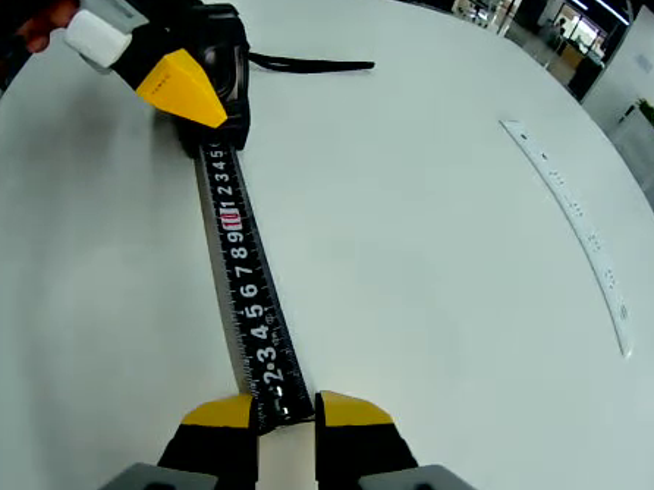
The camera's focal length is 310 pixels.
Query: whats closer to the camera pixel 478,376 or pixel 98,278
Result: pixel 98,278
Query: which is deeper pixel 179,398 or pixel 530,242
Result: pixel 530,242
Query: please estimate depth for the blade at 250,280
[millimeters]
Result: 136
